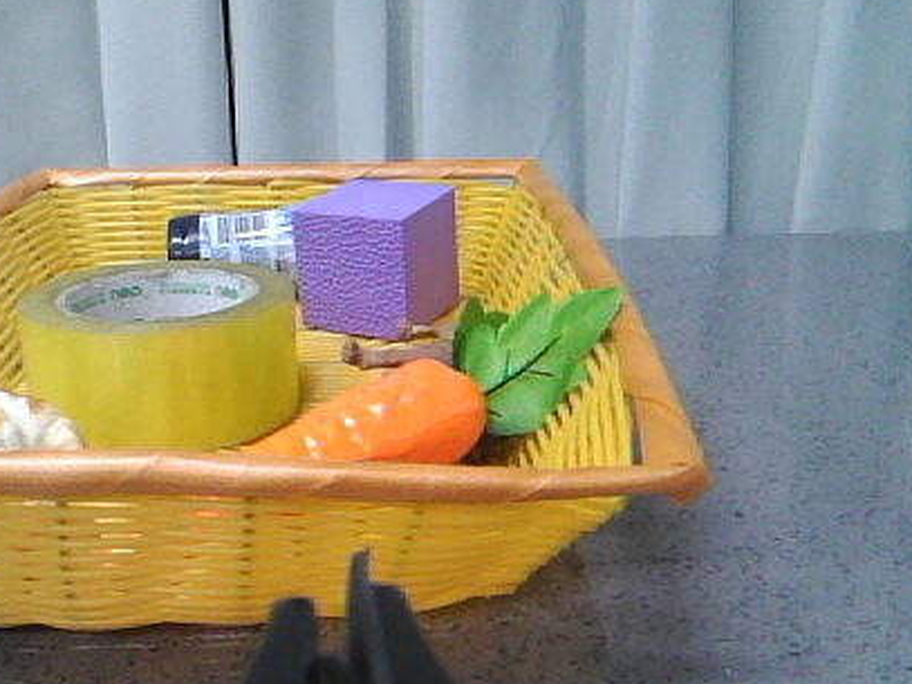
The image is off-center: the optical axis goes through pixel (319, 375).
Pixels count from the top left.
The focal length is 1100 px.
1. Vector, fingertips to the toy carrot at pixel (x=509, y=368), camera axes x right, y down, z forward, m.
(0.061, -0.034, 0.253)
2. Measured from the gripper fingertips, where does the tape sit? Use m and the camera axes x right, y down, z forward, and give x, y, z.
(-0.059, -0.039, 0.282)
